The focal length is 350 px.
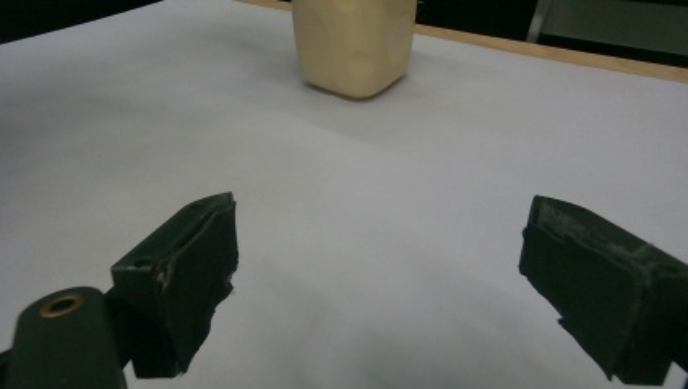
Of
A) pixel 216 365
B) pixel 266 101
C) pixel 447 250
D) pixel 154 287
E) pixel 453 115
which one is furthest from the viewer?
pixel 266 101

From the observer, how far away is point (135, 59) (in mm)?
389

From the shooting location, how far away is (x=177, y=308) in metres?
0.07

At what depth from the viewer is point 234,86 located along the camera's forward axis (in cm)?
32.8

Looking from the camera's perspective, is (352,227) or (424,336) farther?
(352,227)

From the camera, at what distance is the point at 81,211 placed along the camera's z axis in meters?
0.21

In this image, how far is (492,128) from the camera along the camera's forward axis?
26.0cm

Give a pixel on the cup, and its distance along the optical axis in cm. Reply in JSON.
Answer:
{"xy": [354, 39], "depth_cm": 25.7}

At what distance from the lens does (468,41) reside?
443 millimetres

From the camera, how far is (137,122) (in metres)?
0.29

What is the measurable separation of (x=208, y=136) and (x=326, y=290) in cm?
16.4

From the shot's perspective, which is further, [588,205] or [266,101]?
[266,101]

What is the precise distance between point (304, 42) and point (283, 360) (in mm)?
238

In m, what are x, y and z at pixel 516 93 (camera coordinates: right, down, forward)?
(0.148, -0.086, 0.300)

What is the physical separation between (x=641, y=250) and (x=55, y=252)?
243 millimetres

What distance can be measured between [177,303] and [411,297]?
116 millimetres

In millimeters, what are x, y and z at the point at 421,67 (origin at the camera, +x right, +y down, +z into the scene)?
(76, -125, 346)

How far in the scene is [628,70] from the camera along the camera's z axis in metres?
0.37
